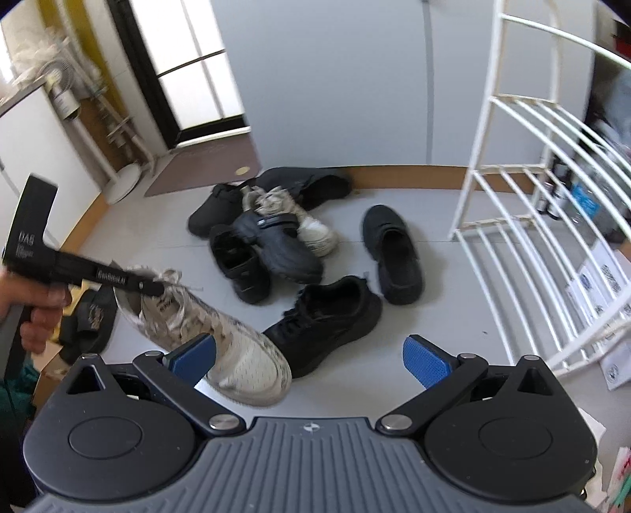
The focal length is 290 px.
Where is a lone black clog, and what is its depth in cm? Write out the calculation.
Location: (394, 253)
Opposite edges: (374, 261), (414, 246)
Apparent size = sqrt((414 - 374)^2 + (261 - 246)^2) = 43 px
Physical size ≈ 9.1 cm
Depth = focal length * physical size / apparent size = 290 * 9.1 / 43 = 61.4 cm
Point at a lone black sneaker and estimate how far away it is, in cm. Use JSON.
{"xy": [327, 320], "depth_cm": 49.6}
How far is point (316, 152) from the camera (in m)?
0.77
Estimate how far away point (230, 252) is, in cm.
67.6
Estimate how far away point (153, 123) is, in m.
1.23
